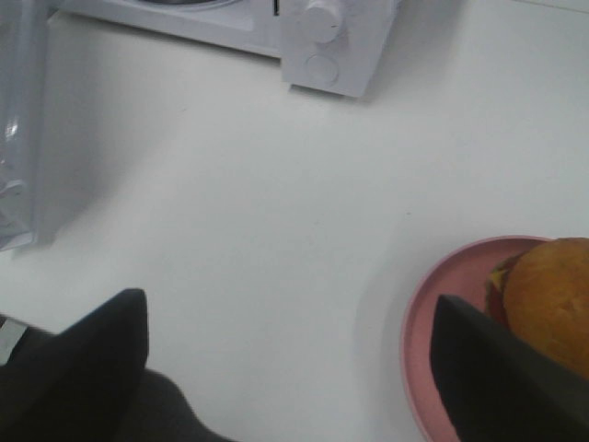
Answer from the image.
Query: To have my jaws aim straight at the round button located at (322, 20), which way in my camera view: up or down?
Result: up
Query: From the fingertips, how far forward (along the gripper axis) is the pink plate located at (461, 273)? Measure in cm. A rough figure will do. Number only.
Result: 21
Query: Looking at the image, is the round button located at (322, 20) situated on the gripper's left or right?
Result: right
Query: How much distance separates the camera from the burger located at (538, 287)? Measure in cm. A rough figure will do. Number only.
Result: 28
Query: I need to line up with the burger located at (538, 287). How far sideways? Measure in cm. A rough figure will do. Number only. Positive means right.
Result: 15
Query: how far ahead along the gripper direction is the round button located at (322, 20)
Measure in cm. A rough figure will do. Number only.
Result: 34
Query: how far sideways is the pink plate located at (461, 273) from the tool tip
Measure in cm. A rough figure will do. Number only. Positive means right.
Result: 13
